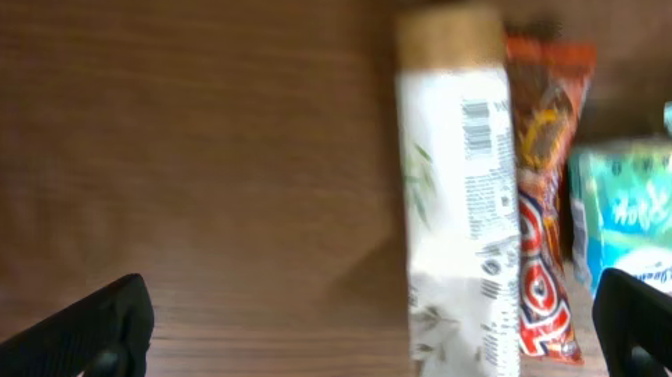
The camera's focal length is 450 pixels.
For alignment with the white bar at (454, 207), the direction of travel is right.
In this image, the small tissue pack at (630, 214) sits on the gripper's right.
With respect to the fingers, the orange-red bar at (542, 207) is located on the right.
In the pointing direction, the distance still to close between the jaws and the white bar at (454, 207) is 94 millimeters.
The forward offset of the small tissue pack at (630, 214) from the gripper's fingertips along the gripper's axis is 106 millimeters.
